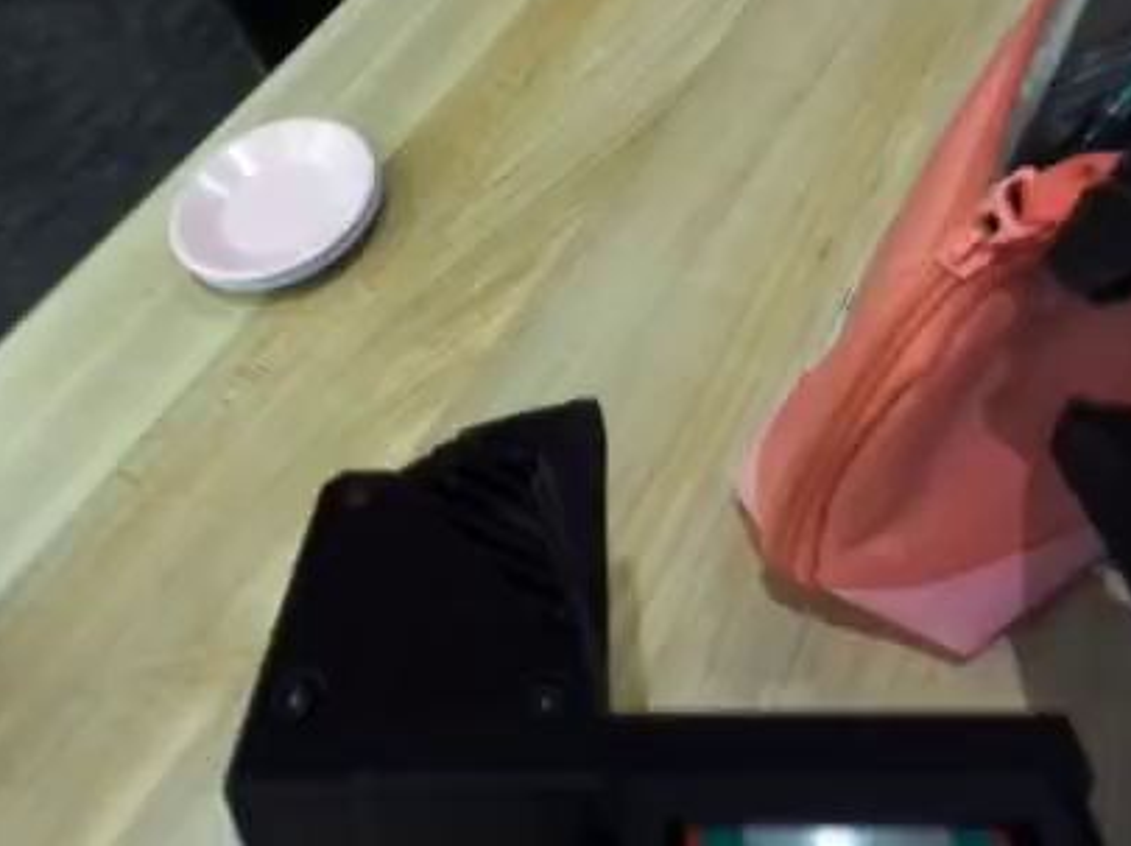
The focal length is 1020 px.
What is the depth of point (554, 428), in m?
0.19
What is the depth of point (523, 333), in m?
0.34
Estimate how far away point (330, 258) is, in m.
0.36
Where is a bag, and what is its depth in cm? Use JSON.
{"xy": [903, 495], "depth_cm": 22.7}
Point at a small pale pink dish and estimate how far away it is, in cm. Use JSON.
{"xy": [277, 208], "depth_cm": 38.3}
